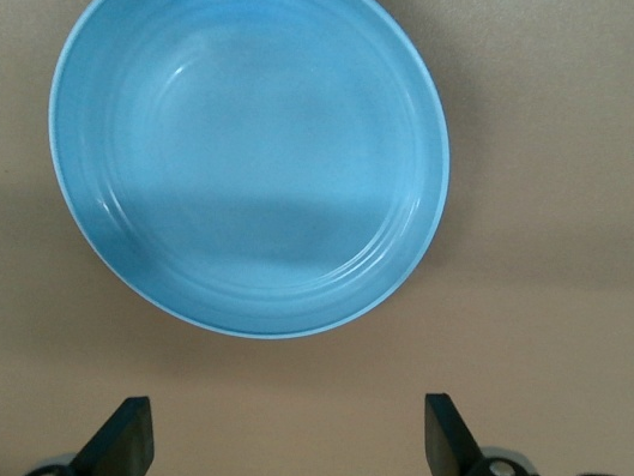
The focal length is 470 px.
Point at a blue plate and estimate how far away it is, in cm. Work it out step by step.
Pixel: (247, 140)
Endpoints: (79, 20), (418, 262)
Size in pixels = √((418 − 79)² + (262 − 20)²) = 417 px
Physical size ≈ 19.2 cm
Distance from the camera = focal length × physical size / size in pixels = 470 × 19.2 / 417 = 21.6 cm
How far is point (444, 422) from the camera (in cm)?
12.8
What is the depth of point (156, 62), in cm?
22.7
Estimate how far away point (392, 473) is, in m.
0.343
